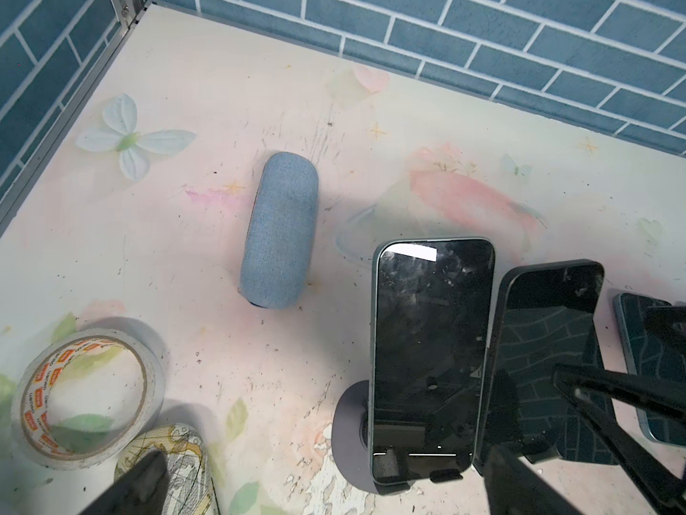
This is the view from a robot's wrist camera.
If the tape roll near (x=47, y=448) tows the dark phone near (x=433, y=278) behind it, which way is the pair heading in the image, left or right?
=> Left
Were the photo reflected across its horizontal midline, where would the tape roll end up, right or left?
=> Left
